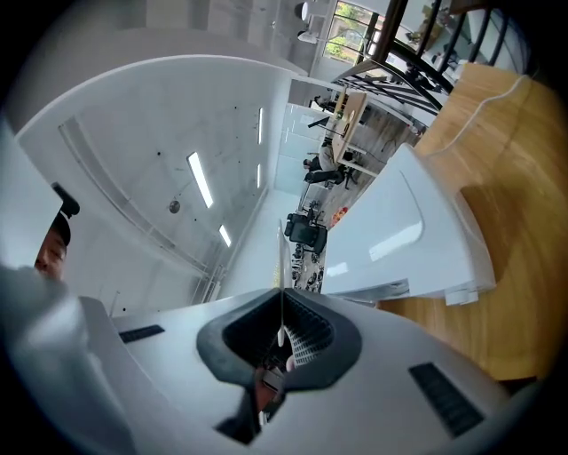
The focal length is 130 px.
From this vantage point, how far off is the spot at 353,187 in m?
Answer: 2.6
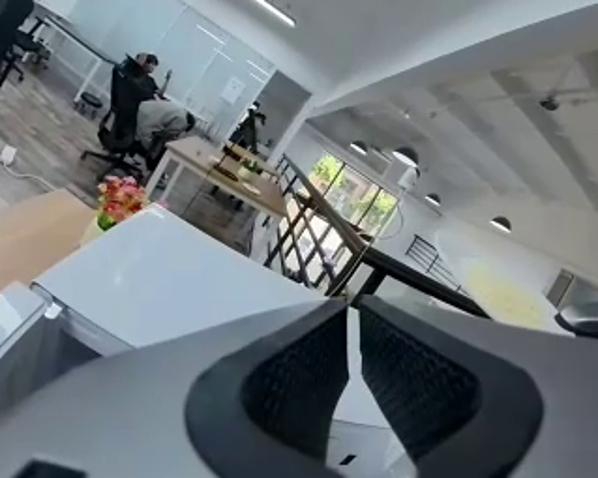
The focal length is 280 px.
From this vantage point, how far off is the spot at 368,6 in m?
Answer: 3.1
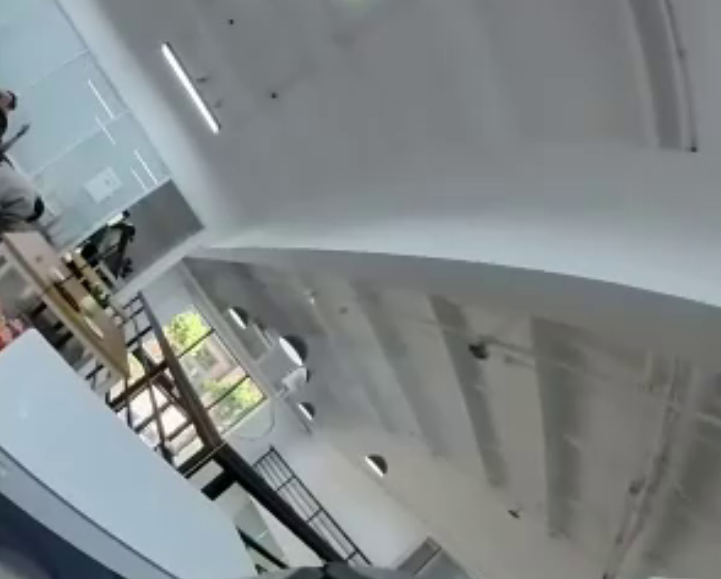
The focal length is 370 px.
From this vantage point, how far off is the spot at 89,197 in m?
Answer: 4.1
